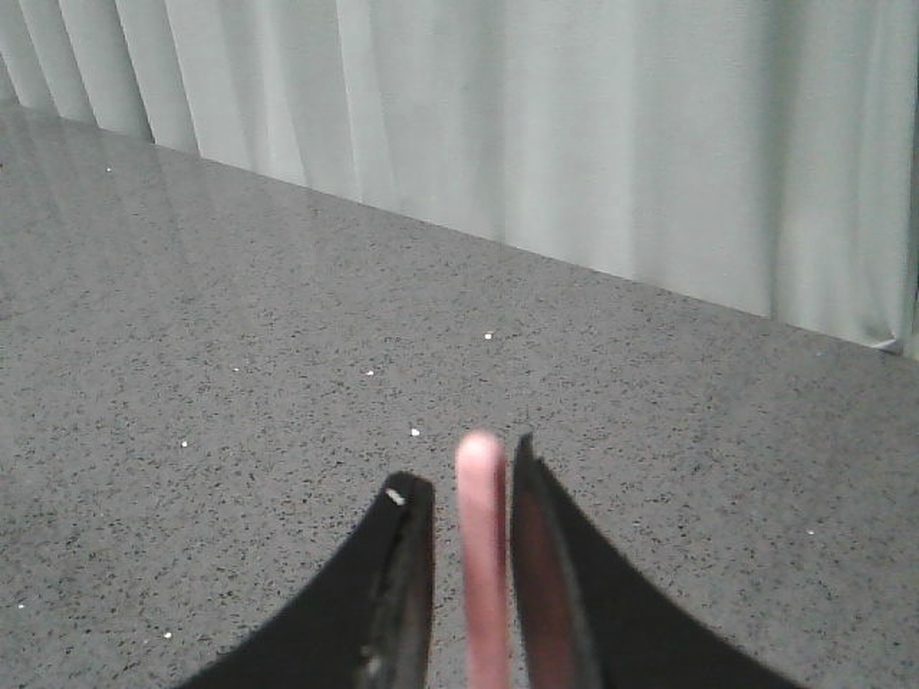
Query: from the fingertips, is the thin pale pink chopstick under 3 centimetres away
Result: Yep
